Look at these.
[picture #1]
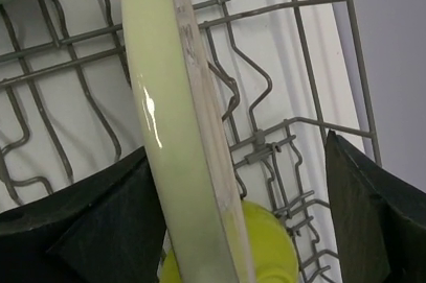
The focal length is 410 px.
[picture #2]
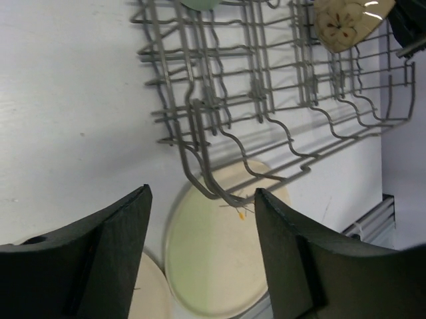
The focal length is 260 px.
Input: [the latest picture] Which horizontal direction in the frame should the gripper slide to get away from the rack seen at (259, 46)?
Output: left
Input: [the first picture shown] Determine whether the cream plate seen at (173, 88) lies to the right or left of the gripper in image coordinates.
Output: left
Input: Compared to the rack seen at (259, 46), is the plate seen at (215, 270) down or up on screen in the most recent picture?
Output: down
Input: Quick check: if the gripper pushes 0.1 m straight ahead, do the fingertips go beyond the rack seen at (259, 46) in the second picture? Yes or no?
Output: No.
